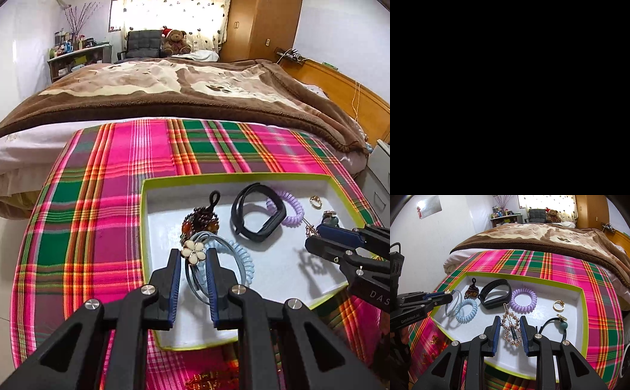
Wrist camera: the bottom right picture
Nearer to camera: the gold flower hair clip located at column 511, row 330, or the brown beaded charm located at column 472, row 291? The gold flower hair clip.
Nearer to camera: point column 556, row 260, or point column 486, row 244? Point column 556, row 260.
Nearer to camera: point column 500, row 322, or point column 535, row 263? Point column 500, row 322.
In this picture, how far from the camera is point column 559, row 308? 0.148 meters.
